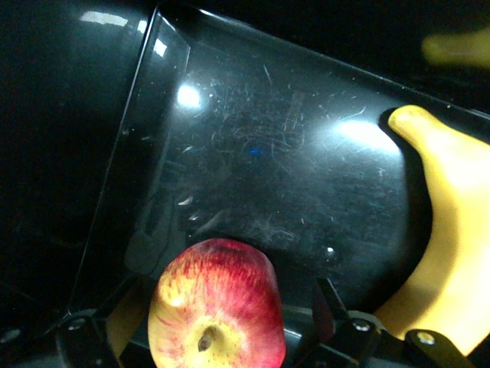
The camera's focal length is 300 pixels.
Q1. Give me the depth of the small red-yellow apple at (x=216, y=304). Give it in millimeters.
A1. approx. 126 millimeters

